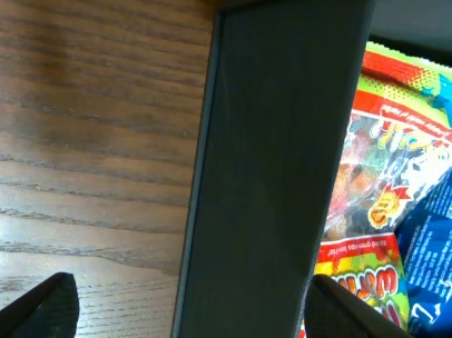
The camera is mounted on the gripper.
1. By how much should the gripper move forward to bring its tips level with the blue packet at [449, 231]? I need it in inches. Use a full sentence.
The blue packet lies ahead of the gripper tips, along the gripper axis, by 3.6 in.
2. Left or right of the claw is the blue packet? Use a full sentence.
To bring the tool in line with the blue packet, nudge it right.
